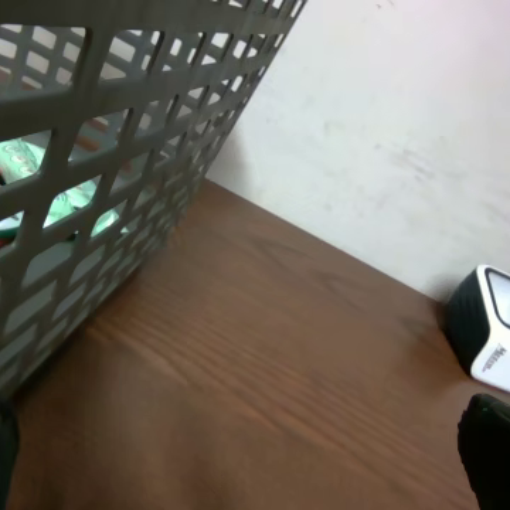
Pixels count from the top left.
How should I move — left/right, up/down — so the gripper aims at the basket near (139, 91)?
A) left 1.1 inches, up 2.2 inches
B) right 1.1 inches, down 2.2 inches
C) left 1.1 inches, down 2.2 inches
D) right 1.1 inches, up 2.2 inches
Answer: A
Tell me whether the jaws would still fall short of the basket once pushed 2 inches along their axis.
A) Yes
B) No
Answer: A
